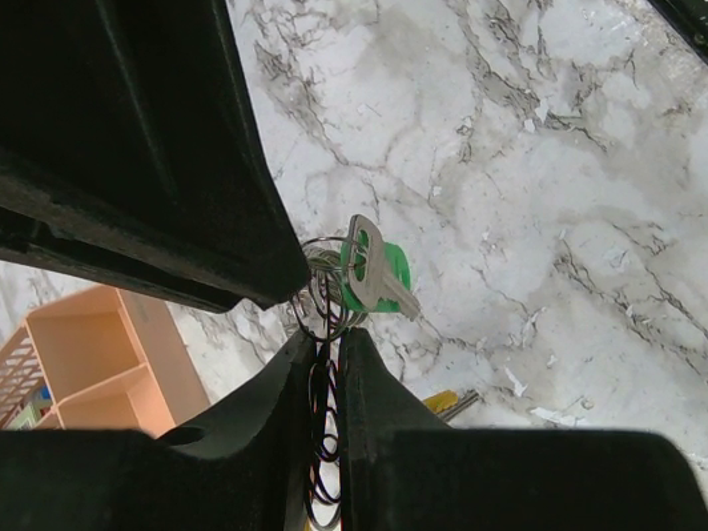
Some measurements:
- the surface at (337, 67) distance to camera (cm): 38
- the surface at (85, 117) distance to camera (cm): 9
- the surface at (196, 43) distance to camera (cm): 10
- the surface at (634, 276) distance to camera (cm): 28
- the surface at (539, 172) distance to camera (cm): 30
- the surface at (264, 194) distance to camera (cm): 11
